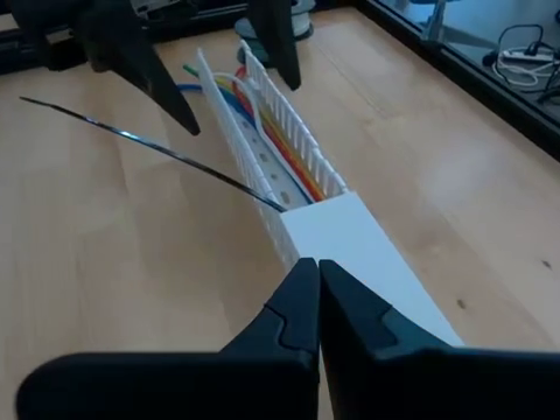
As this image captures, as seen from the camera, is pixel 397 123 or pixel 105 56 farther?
pixel 397 123

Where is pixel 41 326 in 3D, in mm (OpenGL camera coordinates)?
(-151, -73, -237)

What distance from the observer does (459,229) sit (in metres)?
0.281

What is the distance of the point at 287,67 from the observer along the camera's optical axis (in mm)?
253

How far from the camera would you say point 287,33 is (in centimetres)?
24.9

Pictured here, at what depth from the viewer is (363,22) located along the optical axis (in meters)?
0.512

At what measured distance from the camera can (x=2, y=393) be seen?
21.0 cm

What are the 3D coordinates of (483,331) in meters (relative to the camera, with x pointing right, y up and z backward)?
(0.123, -0.074, -0.229)

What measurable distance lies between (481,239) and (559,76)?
2.102 m

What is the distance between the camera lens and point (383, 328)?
0.066 meters

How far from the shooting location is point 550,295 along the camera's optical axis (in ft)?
0.800

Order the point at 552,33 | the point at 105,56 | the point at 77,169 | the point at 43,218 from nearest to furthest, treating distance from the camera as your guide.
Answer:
the point at 105,56 < the point at 43,218 < the point at 77,169 < the point at 552,33

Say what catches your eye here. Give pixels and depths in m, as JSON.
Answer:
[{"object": "very thin black plastic ziptie", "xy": [155, 147], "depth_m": 0.335}]

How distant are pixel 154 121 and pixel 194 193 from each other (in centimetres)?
11.3

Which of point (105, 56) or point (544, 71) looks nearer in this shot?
point (105, 56)

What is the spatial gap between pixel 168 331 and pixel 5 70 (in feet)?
1.334

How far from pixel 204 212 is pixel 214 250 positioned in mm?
37

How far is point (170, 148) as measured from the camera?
34.9cm
